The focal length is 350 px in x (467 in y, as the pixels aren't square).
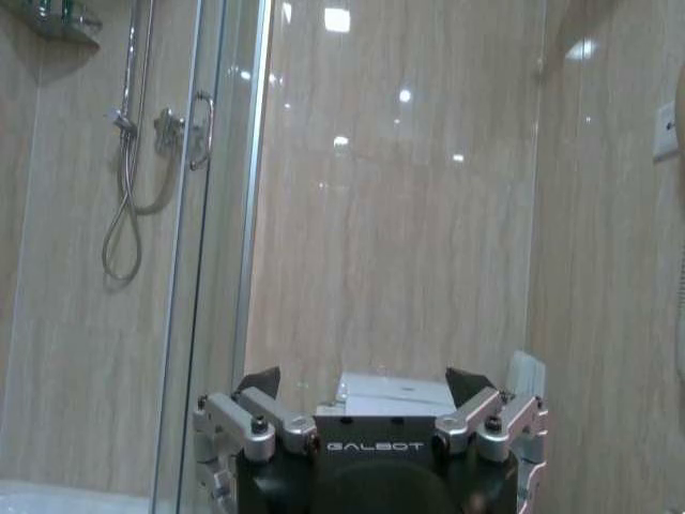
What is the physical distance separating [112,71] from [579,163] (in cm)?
169.8

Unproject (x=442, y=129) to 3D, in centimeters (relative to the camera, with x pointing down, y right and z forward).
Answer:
(-39.3, 37.6, 136.5)

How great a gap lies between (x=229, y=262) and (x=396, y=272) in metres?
0.639

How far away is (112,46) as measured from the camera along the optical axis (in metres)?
1.339

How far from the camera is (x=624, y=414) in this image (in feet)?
2.796

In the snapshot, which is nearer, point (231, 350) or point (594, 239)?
point (594, 239)

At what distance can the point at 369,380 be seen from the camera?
3.675 ft

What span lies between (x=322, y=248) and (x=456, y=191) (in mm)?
549

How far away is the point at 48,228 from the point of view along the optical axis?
1.309 metres

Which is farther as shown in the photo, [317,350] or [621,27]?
[317,350]

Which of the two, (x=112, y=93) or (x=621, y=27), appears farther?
(x=112, y=93)

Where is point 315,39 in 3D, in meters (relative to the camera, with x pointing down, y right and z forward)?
(-0.657, -0.125, 1.359)

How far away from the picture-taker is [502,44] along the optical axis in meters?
1.372

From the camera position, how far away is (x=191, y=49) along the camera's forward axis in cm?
133.3

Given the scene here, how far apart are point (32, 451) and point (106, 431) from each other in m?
0.271

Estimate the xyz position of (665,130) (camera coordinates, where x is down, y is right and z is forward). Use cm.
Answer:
(-23.2, 74.7, 81.4)

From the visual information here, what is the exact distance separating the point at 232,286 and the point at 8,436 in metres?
0.926

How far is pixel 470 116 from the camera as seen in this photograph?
4.485 ft

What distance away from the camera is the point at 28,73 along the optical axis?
1283mm

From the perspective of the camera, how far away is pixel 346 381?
1.137 meters

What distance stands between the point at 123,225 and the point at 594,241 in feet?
5.278
